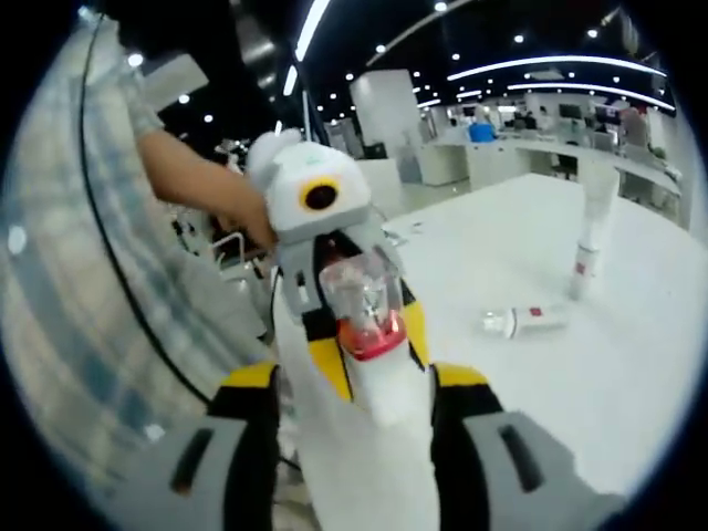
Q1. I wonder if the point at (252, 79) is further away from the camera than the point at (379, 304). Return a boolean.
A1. True

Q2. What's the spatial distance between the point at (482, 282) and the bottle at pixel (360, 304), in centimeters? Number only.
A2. 28.4

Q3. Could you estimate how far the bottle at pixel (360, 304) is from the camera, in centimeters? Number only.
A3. 11.2

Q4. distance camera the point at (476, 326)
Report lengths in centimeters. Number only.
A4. 25.4

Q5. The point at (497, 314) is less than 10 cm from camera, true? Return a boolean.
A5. False

